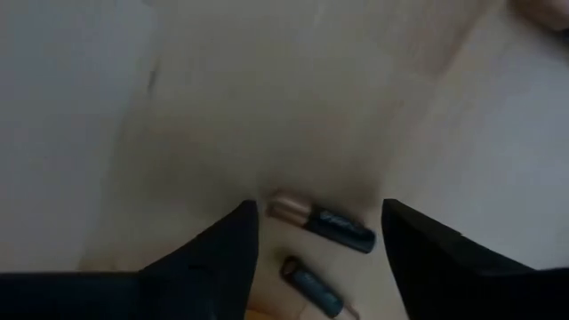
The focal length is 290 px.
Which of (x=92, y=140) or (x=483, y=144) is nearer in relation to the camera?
(x=92, y=140)

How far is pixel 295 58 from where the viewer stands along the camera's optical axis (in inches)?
3.51

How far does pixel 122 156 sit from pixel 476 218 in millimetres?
138

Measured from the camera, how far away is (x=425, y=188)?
4.42 inches

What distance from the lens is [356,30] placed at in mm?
89

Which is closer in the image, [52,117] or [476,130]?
[52,117]

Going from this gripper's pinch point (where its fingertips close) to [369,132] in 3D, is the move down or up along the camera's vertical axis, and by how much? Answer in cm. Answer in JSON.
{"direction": "up", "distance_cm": 2.9}

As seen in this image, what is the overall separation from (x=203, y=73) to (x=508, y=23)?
3.98 inches

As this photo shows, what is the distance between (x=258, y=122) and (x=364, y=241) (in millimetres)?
60

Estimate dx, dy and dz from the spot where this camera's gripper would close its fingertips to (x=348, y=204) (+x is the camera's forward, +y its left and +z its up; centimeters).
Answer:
(0.0, -1.3, 0.2)

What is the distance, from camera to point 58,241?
0.098m

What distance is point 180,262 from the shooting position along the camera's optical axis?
6.3 cm

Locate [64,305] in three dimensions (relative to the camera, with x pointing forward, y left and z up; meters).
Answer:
(0.037, 0.029, -0.019)

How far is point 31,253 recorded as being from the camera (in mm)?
98

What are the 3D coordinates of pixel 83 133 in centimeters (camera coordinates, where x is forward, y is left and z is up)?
(8.8, 6.2, 0.9)

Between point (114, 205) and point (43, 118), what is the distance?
0.033 metres

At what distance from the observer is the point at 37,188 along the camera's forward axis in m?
0.091

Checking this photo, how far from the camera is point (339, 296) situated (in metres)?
0.124

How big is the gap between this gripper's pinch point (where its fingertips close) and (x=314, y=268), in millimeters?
26

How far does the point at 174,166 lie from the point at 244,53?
4.3cm

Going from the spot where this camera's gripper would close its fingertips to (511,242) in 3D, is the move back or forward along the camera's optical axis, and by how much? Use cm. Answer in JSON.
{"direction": "forward", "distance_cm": 2.0}

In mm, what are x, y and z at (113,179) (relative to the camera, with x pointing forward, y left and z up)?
(93, 56, -5)

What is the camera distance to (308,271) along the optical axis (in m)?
0.115

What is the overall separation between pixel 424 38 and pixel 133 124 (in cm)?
9.6
